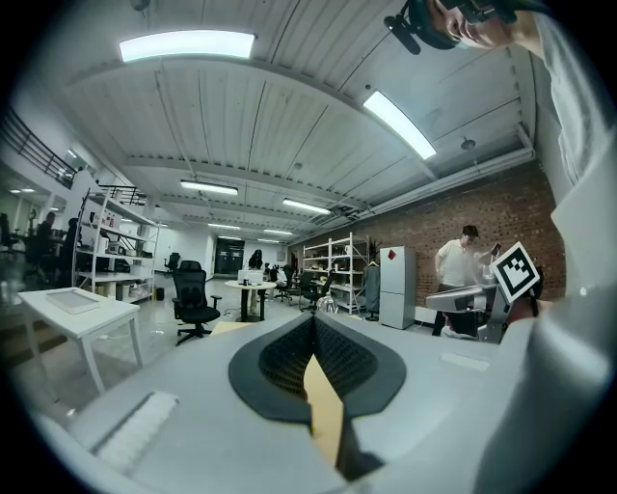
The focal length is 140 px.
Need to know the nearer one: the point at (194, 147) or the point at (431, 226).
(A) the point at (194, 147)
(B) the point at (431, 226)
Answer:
A
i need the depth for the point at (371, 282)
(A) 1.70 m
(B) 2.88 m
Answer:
B
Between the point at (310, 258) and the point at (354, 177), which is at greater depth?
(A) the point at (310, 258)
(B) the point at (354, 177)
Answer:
A
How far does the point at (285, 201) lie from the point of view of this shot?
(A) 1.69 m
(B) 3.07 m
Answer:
B
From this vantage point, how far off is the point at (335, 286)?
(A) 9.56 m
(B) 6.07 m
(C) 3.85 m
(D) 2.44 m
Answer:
C
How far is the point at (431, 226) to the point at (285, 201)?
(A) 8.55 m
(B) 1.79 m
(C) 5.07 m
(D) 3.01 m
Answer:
D
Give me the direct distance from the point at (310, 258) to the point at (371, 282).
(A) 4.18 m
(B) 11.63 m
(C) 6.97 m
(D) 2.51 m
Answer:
D
